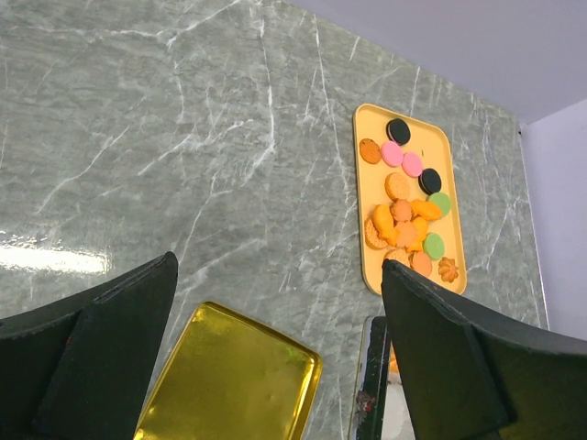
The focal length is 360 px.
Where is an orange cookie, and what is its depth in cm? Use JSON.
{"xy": [370, 150], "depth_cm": 56.9}
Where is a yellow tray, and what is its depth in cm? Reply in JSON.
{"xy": [428, 142], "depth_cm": 65.3}
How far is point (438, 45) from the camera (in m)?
0.65
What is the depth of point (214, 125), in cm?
45.5
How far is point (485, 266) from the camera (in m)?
0.66
